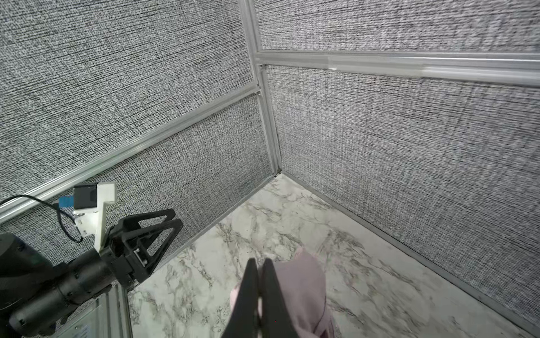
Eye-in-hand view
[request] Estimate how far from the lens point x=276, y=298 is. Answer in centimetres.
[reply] Estimated at 6.8 centimetres.
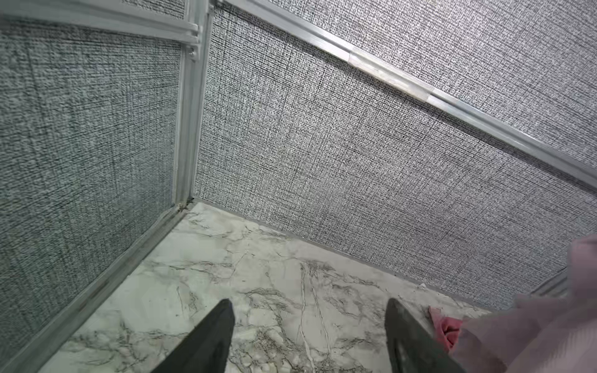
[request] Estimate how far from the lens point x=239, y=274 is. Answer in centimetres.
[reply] Estimated at 47.8 centimetres.
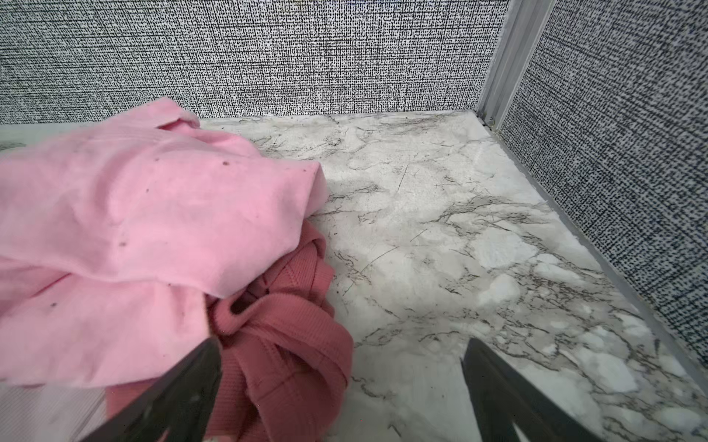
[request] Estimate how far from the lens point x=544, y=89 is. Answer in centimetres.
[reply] Estimated at 34.0 centimetres.
